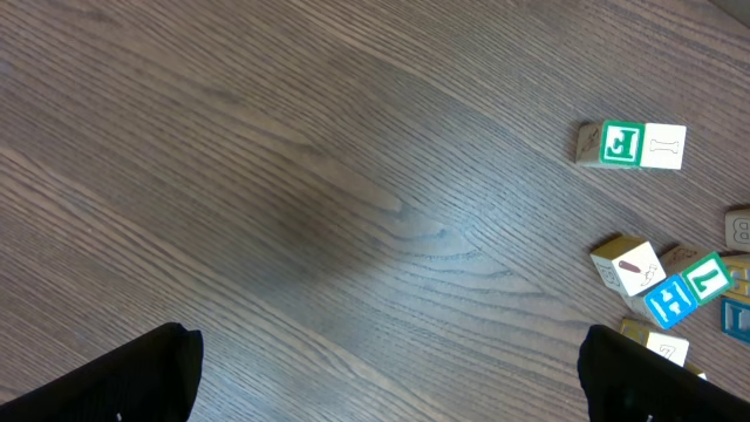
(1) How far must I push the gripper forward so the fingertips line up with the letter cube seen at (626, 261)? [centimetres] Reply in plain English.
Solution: Along the gripper's pointing direction, the letter cube seen at (626, 261) lies ahead of the fingertips by 15.6 centimetres.
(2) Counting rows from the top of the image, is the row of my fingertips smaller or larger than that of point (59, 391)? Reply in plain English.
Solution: The row number is smaller for the fingertips.
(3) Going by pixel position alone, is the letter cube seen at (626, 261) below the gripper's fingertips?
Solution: No.
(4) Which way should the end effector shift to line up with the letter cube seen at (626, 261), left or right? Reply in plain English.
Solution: The lateral correction needed for the letter cube seen at (626, 261) is to the right.
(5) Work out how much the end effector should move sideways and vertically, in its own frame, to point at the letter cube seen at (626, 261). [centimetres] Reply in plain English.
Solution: The in-plane displacement from the gripper axis to the letter cube seen at (626, 261) amounts to 17.9 centimetres right and 7.9 centimetres down.
